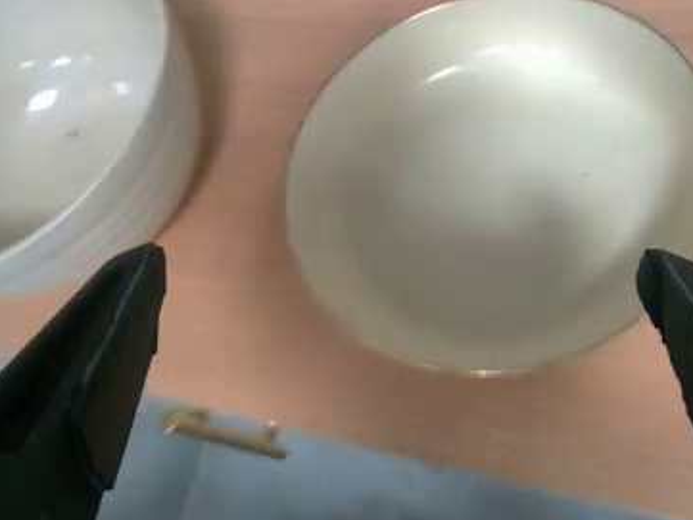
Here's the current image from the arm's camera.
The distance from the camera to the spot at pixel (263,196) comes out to 9.9 in.
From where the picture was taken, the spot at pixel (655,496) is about 6.6 in away.
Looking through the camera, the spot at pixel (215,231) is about 9.8 in away.
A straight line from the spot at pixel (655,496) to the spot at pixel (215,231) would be 6.9 in long.
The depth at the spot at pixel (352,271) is 8.8 in.
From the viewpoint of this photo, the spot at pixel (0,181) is 11.6 in away.
